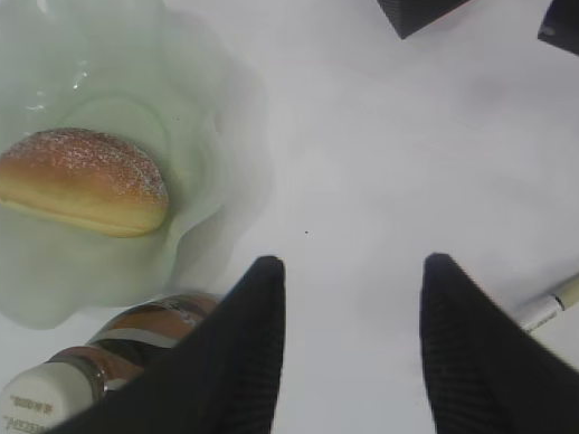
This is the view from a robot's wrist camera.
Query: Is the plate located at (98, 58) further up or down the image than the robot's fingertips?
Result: Up.
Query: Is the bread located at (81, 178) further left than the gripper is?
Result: Yes.
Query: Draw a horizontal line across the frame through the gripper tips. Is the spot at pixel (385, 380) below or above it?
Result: Below.
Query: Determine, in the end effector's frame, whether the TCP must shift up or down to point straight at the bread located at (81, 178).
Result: Down.
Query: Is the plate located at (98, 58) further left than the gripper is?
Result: Yes.
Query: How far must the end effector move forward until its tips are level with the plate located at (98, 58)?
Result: About 28.9cm.
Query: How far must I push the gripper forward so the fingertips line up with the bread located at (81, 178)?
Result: About 20.1cm.
